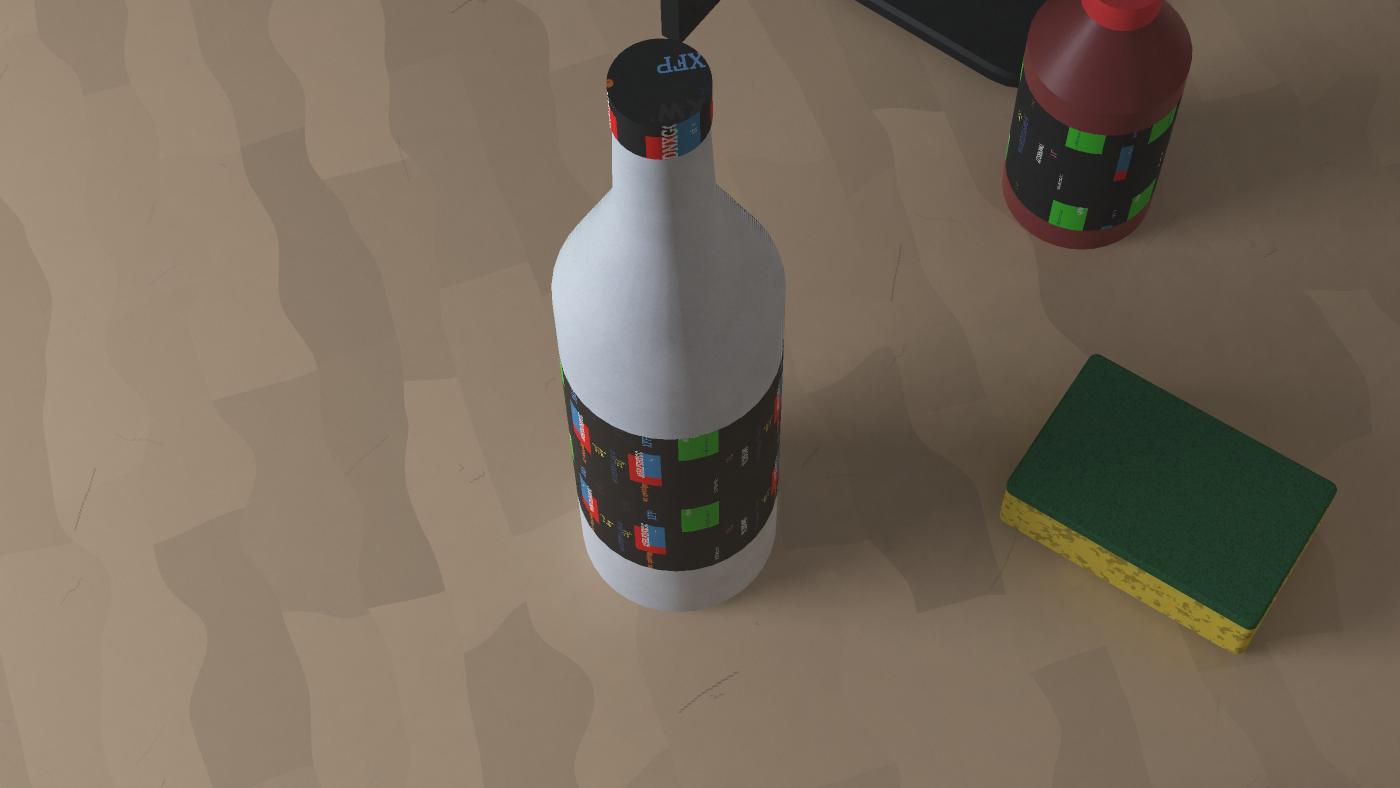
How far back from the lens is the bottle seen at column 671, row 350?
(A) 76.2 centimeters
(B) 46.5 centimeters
A
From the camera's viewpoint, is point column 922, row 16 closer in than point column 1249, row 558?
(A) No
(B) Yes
A
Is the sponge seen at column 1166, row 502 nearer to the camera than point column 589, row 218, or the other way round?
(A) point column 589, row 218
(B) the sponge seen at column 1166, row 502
A
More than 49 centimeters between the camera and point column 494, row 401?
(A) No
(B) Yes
B
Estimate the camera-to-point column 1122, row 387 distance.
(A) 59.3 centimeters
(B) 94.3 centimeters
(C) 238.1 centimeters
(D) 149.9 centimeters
B
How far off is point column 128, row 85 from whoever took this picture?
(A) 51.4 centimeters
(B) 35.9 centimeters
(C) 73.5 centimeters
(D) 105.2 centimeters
D
